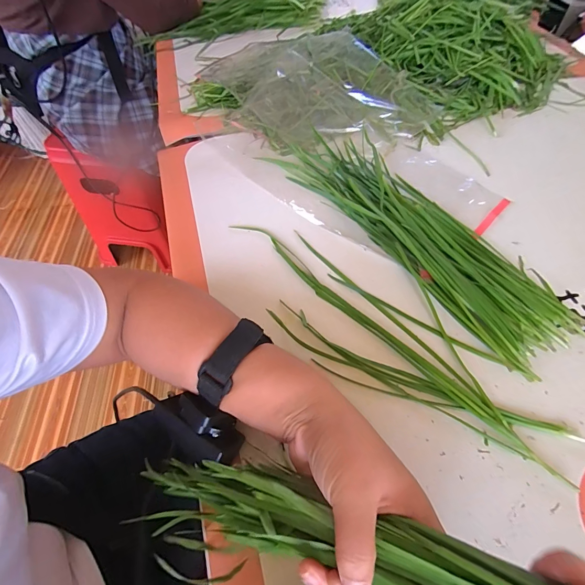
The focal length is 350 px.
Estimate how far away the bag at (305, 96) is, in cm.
54.1
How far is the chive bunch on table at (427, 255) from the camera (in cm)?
40.1
